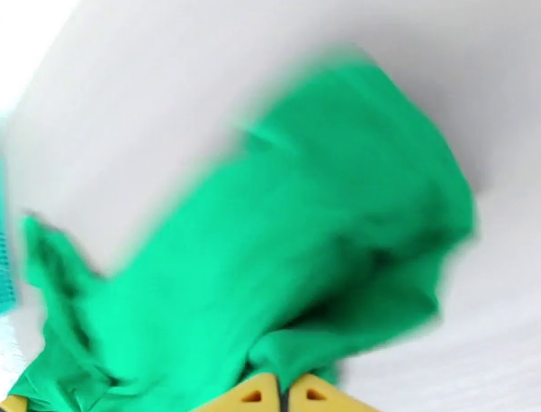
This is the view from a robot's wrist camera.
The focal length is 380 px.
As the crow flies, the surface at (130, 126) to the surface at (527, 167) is 289 millimetres.
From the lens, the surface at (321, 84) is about 171 millimetres away.
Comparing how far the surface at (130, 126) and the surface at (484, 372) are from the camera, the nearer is the surface at (484, 372).
